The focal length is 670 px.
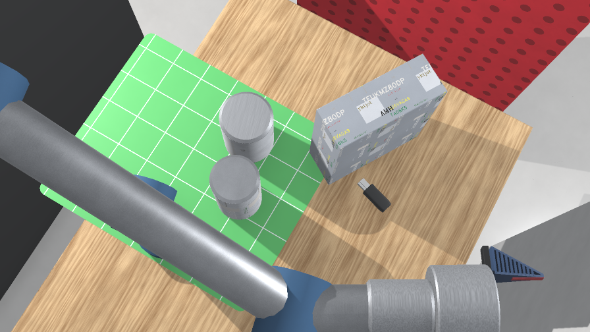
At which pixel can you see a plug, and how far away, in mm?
(374,195), 977 mm

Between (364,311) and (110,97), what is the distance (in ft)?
1.937

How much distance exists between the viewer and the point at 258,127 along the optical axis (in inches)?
35.36

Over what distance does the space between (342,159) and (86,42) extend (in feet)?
2.573

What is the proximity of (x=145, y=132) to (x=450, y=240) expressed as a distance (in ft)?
1.574

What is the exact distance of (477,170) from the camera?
1.006 m

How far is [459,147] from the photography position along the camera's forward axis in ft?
3.329

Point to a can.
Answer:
(236, 186)

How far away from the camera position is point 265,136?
0.904m

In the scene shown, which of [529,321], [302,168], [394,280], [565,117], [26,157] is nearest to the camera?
[26,157]

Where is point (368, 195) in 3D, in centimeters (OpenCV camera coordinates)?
(10.7, 4.3, 97.7)

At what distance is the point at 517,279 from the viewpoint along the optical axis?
63.5cm

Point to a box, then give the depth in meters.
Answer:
(375, 118), 0.820 meters

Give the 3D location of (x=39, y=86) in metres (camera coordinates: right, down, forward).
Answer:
(-0.510, -0.158, 1.332)

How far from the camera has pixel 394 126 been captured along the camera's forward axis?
2.810 ft

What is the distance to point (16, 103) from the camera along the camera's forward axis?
522 millimetres

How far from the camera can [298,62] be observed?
3.423 feet

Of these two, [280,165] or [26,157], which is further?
[280,165]

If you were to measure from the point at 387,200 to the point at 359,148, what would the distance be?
0.142 meters

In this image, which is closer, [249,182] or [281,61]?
[249,182]
